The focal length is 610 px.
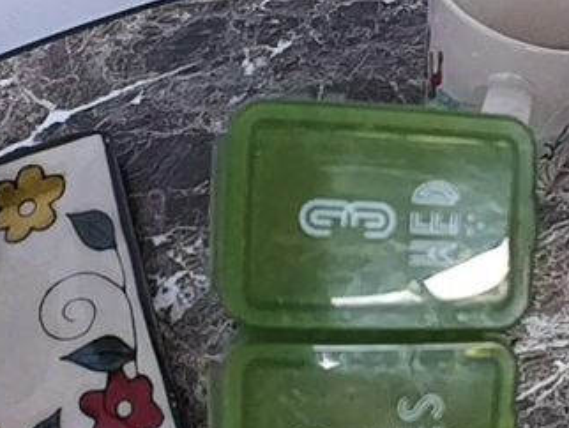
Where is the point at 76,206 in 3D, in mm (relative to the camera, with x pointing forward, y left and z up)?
(333, 118, 4)

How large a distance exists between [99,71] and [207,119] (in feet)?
0.325

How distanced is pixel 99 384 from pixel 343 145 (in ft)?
0.796

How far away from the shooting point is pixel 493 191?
0.074 meters

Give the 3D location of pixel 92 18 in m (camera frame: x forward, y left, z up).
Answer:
(0.470, 0.161, 0.160)

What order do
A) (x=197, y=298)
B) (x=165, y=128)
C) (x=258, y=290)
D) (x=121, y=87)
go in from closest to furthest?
(x=258, y=290) → (x=197, y=298) → (x=165, y=128) → (x=121, y=87)

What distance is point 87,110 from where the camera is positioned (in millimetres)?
391

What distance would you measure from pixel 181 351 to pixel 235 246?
0.777 ft

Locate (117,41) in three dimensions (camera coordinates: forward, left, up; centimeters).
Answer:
(42.9, 12.6, 12.7)

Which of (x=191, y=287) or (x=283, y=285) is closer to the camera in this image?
(x=283, y=285)

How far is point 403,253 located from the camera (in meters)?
0.073

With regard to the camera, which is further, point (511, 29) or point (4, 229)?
point (4, 229)

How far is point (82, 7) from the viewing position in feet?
1.503

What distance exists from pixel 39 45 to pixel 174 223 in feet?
0.755

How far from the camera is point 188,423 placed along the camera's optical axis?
0.899ft

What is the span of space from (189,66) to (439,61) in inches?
8.24

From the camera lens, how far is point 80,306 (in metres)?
0.299

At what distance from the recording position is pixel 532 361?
0.277 meters

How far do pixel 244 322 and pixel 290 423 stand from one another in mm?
14

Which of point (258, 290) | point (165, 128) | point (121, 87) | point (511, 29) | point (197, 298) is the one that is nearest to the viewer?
point (258, 290)

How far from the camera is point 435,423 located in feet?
0.242

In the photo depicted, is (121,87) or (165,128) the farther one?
(121,87)

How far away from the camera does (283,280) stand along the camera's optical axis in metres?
0.072
